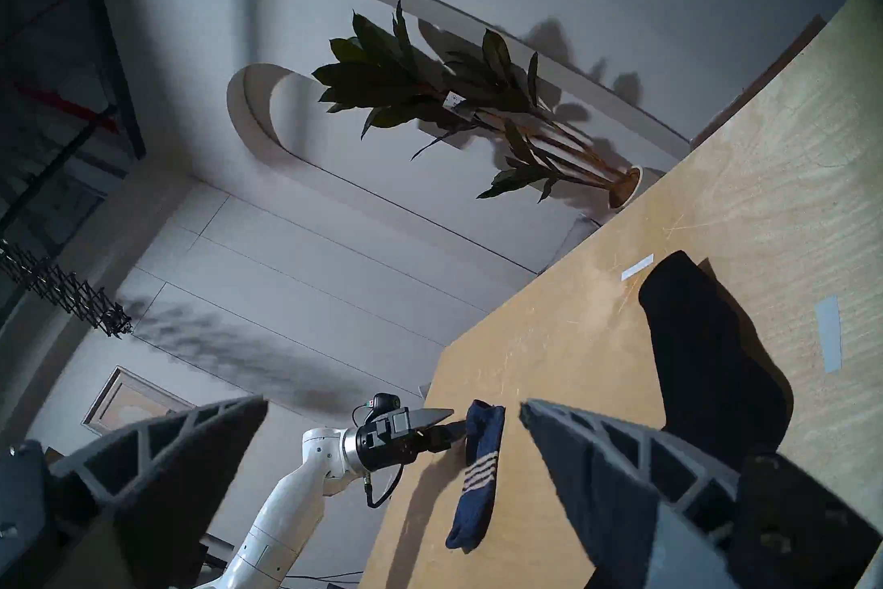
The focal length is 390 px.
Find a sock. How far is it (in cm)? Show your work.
Position in the image: (472, 515)
Edge pixels: (464, 550), (489, 405)
Span in pixels = √((489 − 464)² + (550 − 405)²) = 147 px
Real span ≈ 18.4 cm
Distance from the camera = focal length × real span / span in pixels = 390 × 18.4 / 147 = 48.8 cm
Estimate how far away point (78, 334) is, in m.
2.197
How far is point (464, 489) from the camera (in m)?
0.515
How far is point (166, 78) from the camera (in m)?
2.136
